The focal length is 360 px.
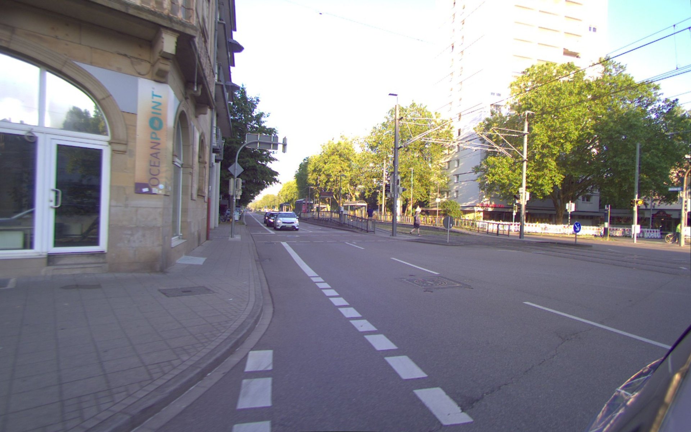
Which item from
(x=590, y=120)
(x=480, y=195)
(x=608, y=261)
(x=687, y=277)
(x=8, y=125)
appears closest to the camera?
(x=8, y=125)

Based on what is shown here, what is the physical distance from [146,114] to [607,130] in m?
44.1

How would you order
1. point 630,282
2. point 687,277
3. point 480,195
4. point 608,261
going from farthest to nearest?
point 480,195, point 608,261, point 687,277, point 630,282

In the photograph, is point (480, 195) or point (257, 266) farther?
point (480, 195)

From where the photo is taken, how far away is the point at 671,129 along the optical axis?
4074cm

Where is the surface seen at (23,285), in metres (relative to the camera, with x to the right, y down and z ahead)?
(-4.90, 1.09, 5.51)

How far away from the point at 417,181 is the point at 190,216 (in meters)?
55.2

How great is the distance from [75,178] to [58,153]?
1.60 ft

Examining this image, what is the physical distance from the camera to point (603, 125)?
3759 centimetres

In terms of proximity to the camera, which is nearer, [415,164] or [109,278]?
[109,278]

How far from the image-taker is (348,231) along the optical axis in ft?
85.6

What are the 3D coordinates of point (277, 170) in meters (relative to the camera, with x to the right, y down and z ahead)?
(-7.07, -4.41, 39.67)

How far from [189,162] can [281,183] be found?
29.5 metres

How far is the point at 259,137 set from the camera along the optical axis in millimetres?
19661

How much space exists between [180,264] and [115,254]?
72.0 inches

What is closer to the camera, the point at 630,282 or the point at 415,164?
the point at 630,282

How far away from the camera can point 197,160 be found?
12087 millimetres

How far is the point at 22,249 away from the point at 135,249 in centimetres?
172

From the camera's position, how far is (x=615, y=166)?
38100 millimetres

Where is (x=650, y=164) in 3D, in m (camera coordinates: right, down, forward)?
(33.79, -4.95, 38.94)

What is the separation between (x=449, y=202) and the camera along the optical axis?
187 feet

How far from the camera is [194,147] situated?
37.1ft

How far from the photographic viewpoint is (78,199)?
672 cm
